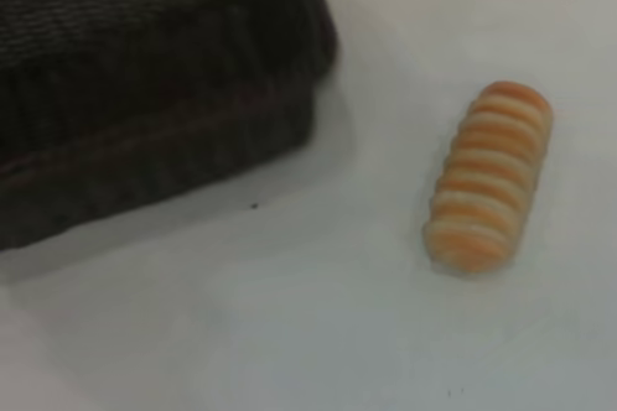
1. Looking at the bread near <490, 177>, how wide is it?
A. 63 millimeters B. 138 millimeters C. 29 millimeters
A. 63 millimeters
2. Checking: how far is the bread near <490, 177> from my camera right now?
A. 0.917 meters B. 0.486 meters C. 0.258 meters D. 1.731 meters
B. 0.486 meters
